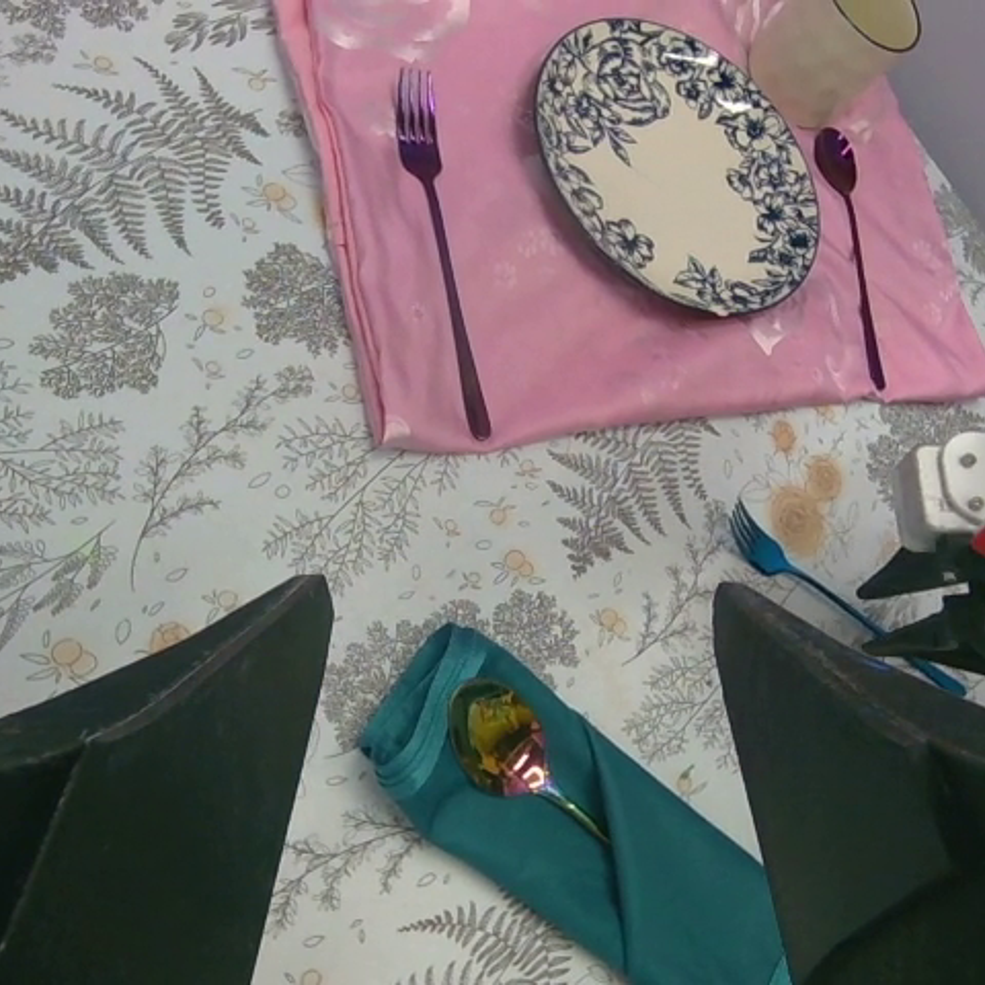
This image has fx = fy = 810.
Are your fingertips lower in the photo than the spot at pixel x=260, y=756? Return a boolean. false
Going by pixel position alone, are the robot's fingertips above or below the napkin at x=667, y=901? above
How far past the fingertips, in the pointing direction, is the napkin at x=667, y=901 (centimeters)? approx. 1.2 centimeters
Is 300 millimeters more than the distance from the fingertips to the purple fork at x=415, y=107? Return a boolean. false
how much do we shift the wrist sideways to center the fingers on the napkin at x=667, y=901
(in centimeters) 6.7 centimeters to the right
